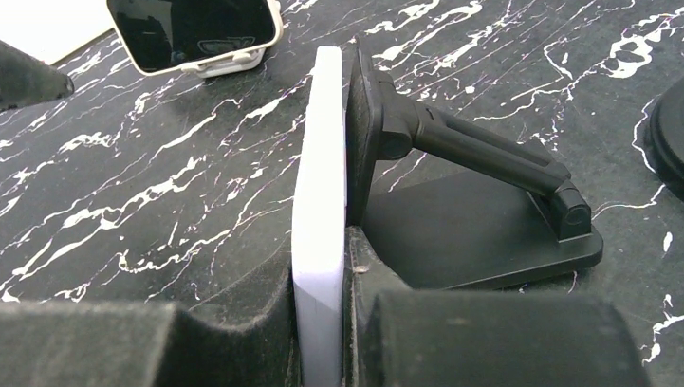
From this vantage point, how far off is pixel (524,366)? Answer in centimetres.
3 cm.
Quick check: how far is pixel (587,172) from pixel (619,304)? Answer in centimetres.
7 cm.
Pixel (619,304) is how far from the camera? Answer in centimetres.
17 cm.
